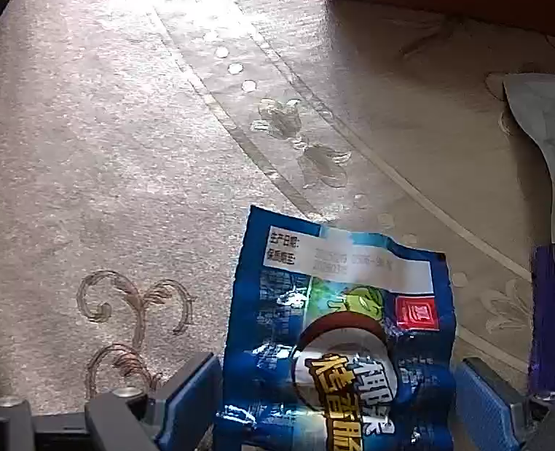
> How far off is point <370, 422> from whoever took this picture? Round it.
12 cm
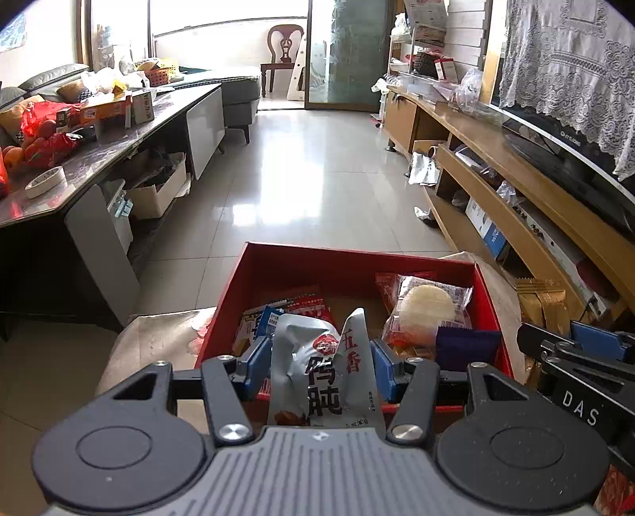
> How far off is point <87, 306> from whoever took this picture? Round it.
41 cm
